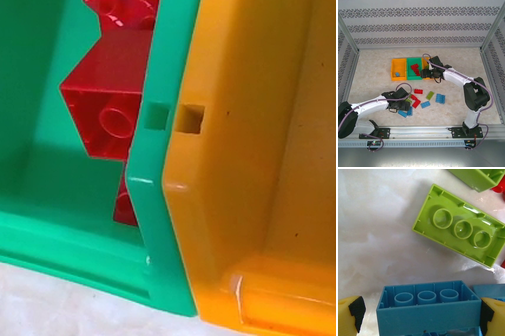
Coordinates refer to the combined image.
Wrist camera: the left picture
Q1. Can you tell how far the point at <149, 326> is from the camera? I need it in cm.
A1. 19.5

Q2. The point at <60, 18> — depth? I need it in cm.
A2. 23.5

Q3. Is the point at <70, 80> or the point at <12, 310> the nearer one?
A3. point at <70, 80>

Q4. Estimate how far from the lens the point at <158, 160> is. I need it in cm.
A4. 11.5

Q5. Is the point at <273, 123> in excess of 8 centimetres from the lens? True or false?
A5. True

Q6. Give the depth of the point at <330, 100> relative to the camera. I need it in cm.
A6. 17.4

